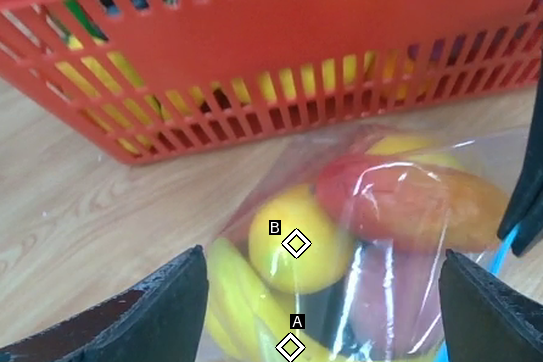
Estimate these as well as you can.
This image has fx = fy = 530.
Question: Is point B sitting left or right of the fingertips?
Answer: left

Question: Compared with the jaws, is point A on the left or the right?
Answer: left

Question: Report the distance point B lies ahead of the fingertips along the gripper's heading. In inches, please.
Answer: 3.6 in

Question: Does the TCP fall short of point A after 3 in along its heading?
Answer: no

